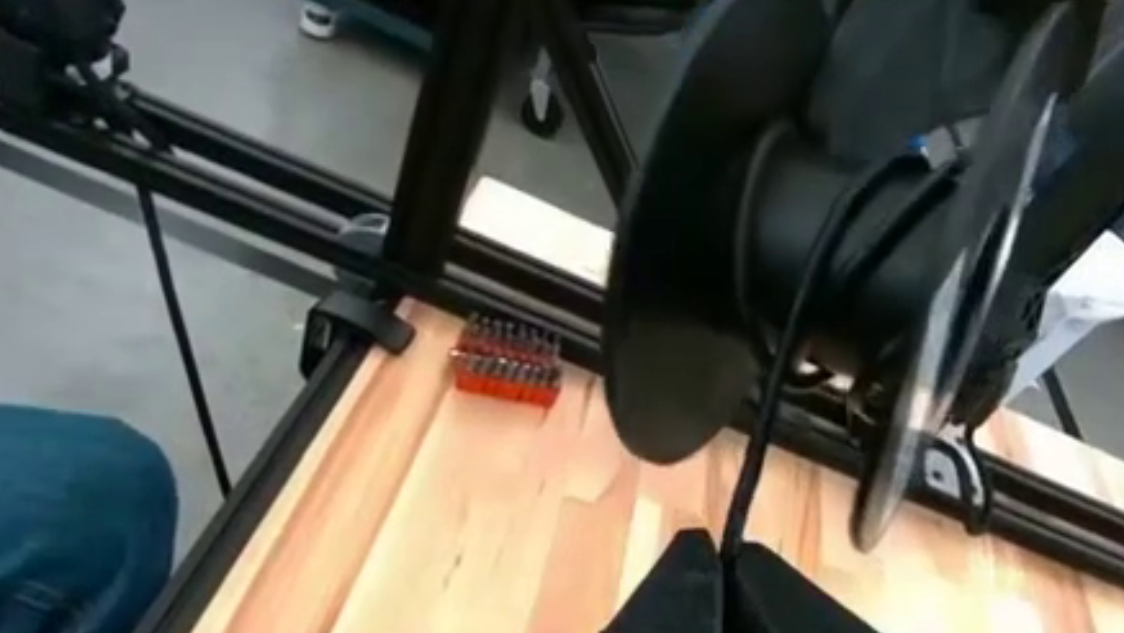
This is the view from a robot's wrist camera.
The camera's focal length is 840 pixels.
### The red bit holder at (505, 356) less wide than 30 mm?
No

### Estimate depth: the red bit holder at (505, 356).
Roughly 53.0 cm from the viewpoint.

